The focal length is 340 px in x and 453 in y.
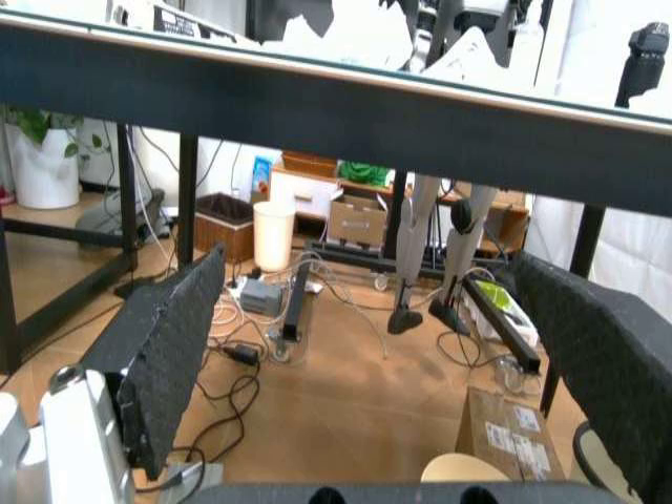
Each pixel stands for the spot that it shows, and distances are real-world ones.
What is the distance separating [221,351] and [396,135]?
4.198ft

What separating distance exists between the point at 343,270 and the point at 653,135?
6.567 feet

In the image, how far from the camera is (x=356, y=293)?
1.975m

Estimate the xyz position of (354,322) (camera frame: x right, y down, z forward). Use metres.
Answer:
(0.099, 0.255, 1.708)

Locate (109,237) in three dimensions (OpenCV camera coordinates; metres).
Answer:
(-1.171, -0.066, 1.754)

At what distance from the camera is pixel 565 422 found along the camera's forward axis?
1.291 meters

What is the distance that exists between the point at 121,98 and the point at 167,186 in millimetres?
2322

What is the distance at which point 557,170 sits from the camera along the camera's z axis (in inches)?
9.20

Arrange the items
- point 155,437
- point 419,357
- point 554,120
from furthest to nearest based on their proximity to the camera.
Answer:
1. point 419,357
2. point 554,120
3. point 155,437

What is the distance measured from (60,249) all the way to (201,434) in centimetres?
145.8

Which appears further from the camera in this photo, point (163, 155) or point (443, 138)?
point (163, 155)

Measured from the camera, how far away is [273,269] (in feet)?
6.586

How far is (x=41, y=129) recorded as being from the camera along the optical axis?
6.942 ft

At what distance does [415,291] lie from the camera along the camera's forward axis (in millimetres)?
2079

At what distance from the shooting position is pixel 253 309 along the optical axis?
1635mm

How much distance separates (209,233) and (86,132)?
135.7 centimetres

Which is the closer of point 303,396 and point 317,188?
point 303,396

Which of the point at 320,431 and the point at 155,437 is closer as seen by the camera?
the point at 155,437

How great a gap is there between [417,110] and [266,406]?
3.561 feet

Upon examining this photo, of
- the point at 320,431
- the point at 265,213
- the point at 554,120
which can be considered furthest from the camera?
the point at 265,213

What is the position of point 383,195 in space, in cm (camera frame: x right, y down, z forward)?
(33.7, -30.4, 234.5)

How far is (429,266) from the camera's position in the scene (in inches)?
84.42

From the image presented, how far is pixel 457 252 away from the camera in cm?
134.9
